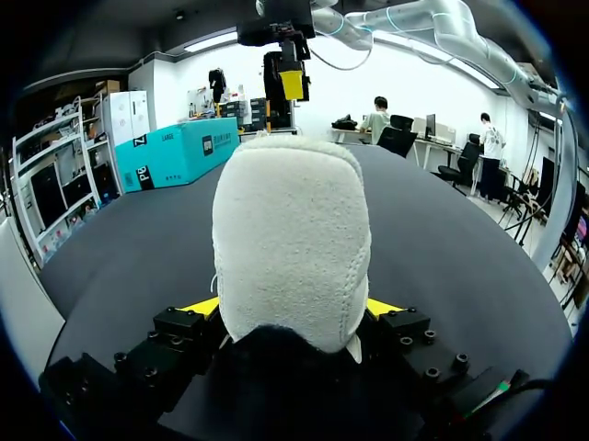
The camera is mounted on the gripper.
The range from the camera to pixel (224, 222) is 0.06 m.
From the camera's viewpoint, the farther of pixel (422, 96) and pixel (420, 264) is pixel (422, 96).
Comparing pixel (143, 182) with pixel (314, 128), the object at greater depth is pixel (314, 128).
